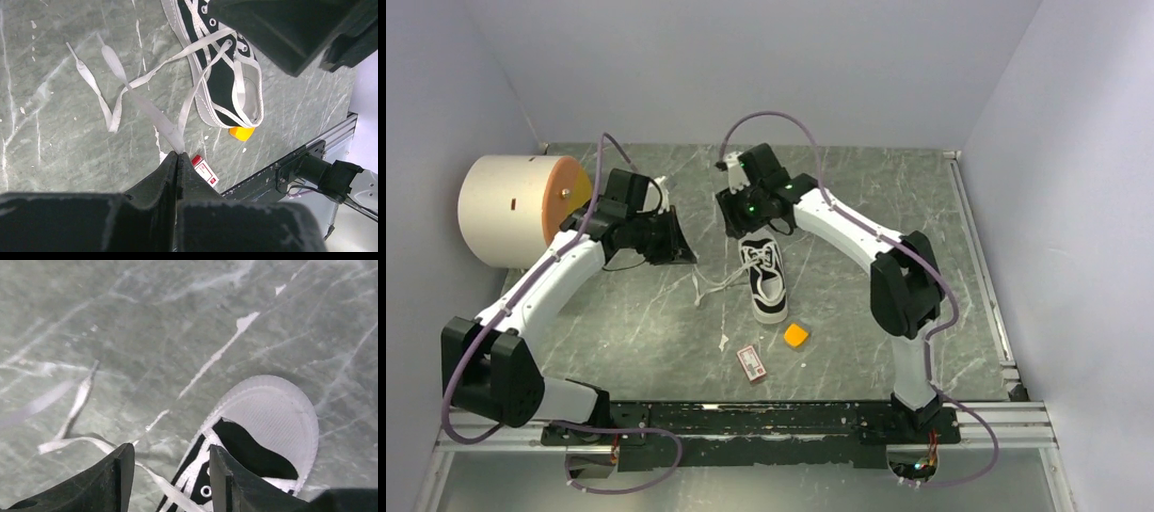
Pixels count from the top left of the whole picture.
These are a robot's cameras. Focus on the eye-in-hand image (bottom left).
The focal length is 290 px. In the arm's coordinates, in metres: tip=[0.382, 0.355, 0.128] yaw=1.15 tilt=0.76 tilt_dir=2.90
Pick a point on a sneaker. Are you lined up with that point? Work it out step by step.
Sneaker: pixel (276, 415)
Going straight down, the gripper lands at: (199, 419)
Error right in the picture ~ 0.061 m
Error up in the picture ~ 0.009 m
Picture right, in the arm's axes = (cos(yaw), sin(yaw)) = (cos(1.15), sin(1.15)) = (0.408, 0.913)
Picture up, in the arm's axes = (-sin(yaw), cos(yaw)) = (-0.913, 0.408)
Move = error right * picture right + error up * picture up = 0.061 * (0.408, 0.913) + 0.009 * (-0.913, 0.408) = (0.017, 0.059) m
Goal = tip + move = (0.382, 0.355) + (0.017, 0.059) = (0.399, 0.414) m
Length of the move = sqrt(0.017**2 + 0.059**2) = 0.061 m
Lined up (within 0.02 m)? 0.061 >= 0.02, so no
